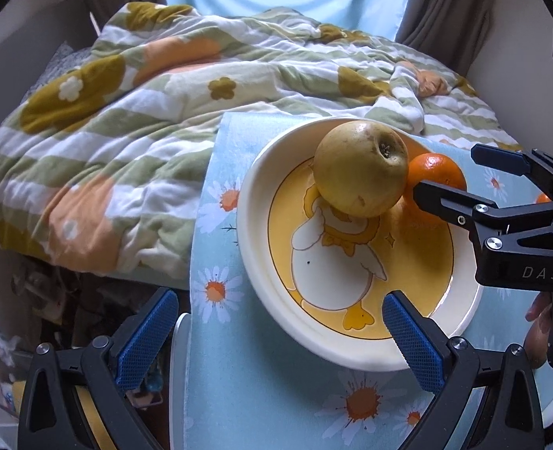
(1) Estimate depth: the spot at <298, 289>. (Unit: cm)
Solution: 15.4 centimetres
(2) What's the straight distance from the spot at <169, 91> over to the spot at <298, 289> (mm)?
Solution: 541 millimetres
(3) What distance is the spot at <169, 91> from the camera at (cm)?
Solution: 46.7 centimetres
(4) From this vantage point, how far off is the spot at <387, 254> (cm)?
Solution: 17.0 centimetres
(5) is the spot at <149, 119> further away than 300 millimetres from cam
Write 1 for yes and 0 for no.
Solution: 1
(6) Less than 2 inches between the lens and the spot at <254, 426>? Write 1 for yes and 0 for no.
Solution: 0
